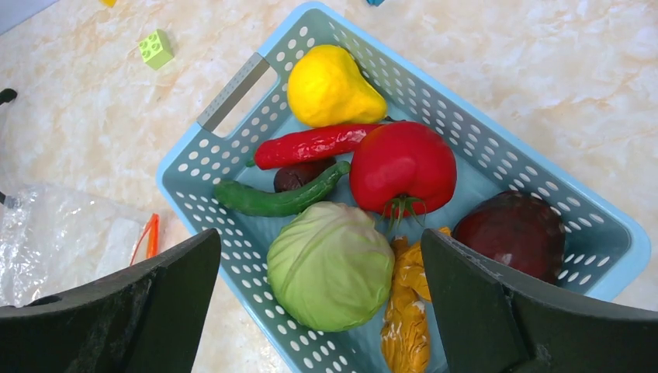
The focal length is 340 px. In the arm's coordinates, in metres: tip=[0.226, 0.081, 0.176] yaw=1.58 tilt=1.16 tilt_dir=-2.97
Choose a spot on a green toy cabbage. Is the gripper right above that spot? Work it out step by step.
Green toy cabbage: at (330, 256)
Spot straight below the gripper: (366, 251)
Gap right in the picture ≈ -0.023 m
Gap up in the picture ≈ -0.004 m
Picture right, in the arm's axes = (cos(yaw), sin(yaw)) = (cos(1.58), sin(1.58)) = (-0.009, 1.000)
Picture up, in the arm's axes = (-sin(yaw), cos(yaw)) = (-1.000, -0.009)
Move = gap right * picture right + gap up * picture up = -0.023 * (-0.009, 1.000) + (-0.004) * (-1.000, -0.009) = (0.004, -0.023) m
New position = tip + move = (0.226, 0.081) + (0.004, -0.023) = (0.230, 0.058) m
Distance to move = sqrt(0.004^2 + (-0.023)^2) = 0.023 m
Lined up (within 0.02 m)? 0.023 >= 0.02, so no
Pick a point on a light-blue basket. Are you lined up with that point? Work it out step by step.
Light-blue basket: at (501, 165)
Spot straight below the gripper: (366, 251)
Gap right in the picture ≈ 0.096 m
Gap up in the picture ≈ 0.061 m
Picture right, in the arm's axes = (cos(yaw), sin(yaw)) = (cos(1.58), sin(1.58)) = (-0.009, 1.000)
Picture up, in the arm's axes = (-sin(yaw), cos(yaw)) = (-1.000, -0.009)
Move = gap right * picture right + gap up * picture up = 0.096 * (-0.009, 1.000) + 0.061 * (-1.000, -0.009) = (-0.062, 0.095) m
New position = tip + move = (0.226, 0.081) + (-0.062, 0.095) = (0.164, 0.176) m
Distance to move = sqrt((-0.062)^2 + 0.095^2) = 0.113 m
Lined up (within 0.02 m)? 0.113 >= 0.02, so no
